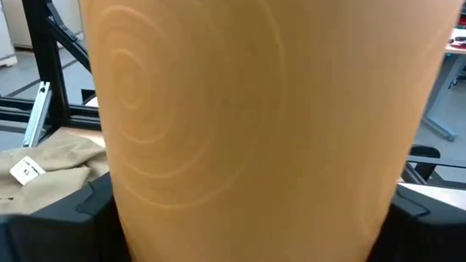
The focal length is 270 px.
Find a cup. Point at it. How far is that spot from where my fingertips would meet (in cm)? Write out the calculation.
Where the fingertips would meet: pixel (231, 160), depth ~ 10.9 cm
Cup: pixel (254, 88), depth ~ 4.3 cm
Forward = object depth - fingertip depth = 4.3 - 10.9 = -6.6 cm
Right of the fingertips ~ -0.3 cm
Down from the fingertips ~ -2.3 cm
Distance = sqrt(forward**2 + right**2 + down**2) = sqrt((-6.6)**2 + (-0.3)**2 + (-2.3)**2) = 7.0 cm
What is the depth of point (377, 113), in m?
0.045
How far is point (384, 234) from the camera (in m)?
0.063
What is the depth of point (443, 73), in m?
2.384
